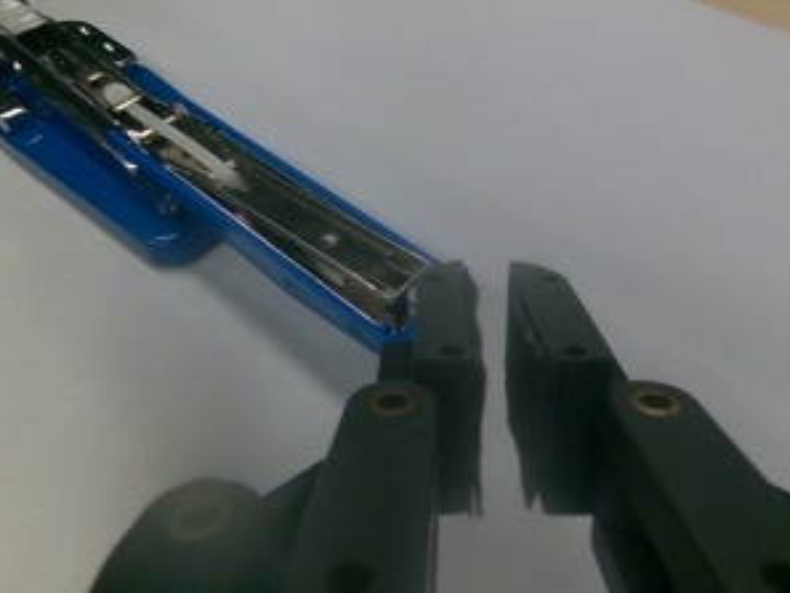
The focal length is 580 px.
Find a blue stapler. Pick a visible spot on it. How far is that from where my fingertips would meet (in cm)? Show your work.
Where the fingertips would meet: at (480, 317), depth ≈ 11.2 cm
Blue stapler: at (176, 182), depth ≈ 15.8 cm
Ahead = object depth - fingertip depth = 15.8 - 11.2 = 4.6 cm
Right of the fingertips ≈ -8.0 cm
Down from the fingertips ≈ -3.4 cm
Straight-line distance = √(ahead² + right² + down²) = √(4.6² + (-8.0)² + (-3.4)²) = 9.8 cm
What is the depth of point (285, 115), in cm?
22.2
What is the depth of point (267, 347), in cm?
16.1
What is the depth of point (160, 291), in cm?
17.2
